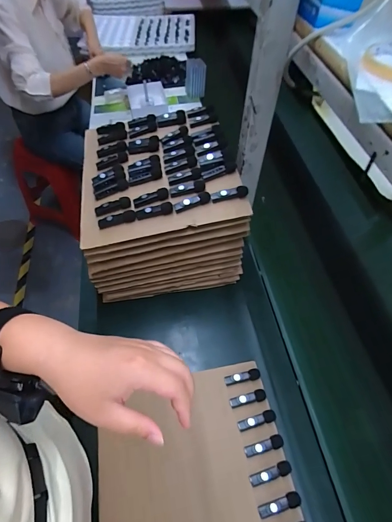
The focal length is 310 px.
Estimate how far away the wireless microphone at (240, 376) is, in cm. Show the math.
Edge pixels: (225, 382), (259, 373)
True size across the line of sight ≈ 6.7 cm
Size in the image = √((259 - 225)² + (382 - 373)²) = 35 px
Depth = focal length × true size / size in the image = 310 × 6.7 / 35 = 59.3 cm
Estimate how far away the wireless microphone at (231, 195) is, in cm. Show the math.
Edge pixels: (210, 197), (248, 190)
True size across the line of sight ≈ 6.7 cm
Size in the image = √((248 - 210)² + (197 - 190)²) = 39 px
Depth = focal length × true size / size in the image = 310 × 6.7 / 39 = 53.3 cm
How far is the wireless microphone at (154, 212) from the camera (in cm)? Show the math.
Edge pixels: (135, 214), (172, 207)
True size across the line of sight ≈ 6.5 cm
Size in the image = √((172 - 135)² + (214 - 207)²) = 38 px
Depth = focal length × true size / size in the image = 310 × 6.5 / 38 = 53.0 cm
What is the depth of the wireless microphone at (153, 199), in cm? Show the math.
Edge pixels: (133, 203), (168, 192)
True size across the line of sight ≈ 6.5 cm
Size in the image = √((168 - 133)² + (203 - 192)²) = 37 px
Depth = focal length × true size / size in the image = 310 × 6.5 / 37 = 54.5 cm
